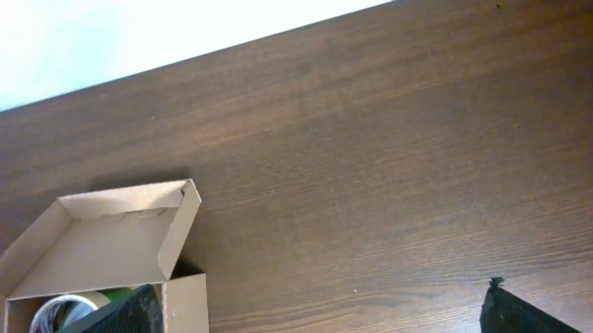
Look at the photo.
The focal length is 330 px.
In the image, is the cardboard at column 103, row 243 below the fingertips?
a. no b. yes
a.
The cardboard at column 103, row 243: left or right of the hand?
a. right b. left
b.
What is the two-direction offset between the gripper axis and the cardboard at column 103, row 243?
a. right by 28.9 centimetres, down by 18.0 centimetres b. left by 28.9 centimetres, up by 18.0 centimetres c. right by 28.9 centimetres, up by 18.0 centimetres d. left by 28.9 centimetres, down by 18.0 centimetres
d.
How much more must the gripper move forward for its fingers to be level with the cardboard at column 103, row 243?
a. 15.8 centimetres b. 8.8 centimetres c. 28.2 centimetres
c.
